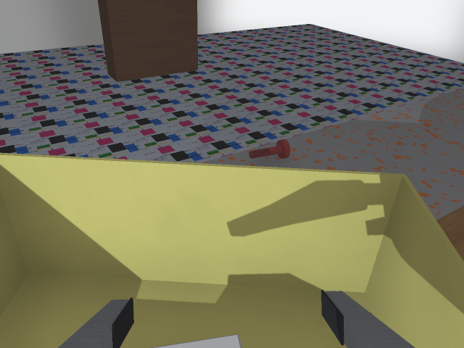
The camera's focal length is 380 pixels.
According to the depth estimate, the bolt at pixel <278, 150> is 372 mm from the camera.
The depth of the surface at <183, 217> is 209 mm.
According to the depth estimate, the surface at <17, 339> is 198 mm from the camera.
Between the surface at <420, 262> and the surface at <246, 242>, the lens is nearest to the surface at <420, 262>.
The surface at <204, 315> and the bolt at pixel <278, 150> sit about 199 mm from each other.
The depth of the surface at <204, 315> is 215 mm.
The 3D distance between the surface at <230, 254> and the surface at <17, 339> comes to 121 mm.
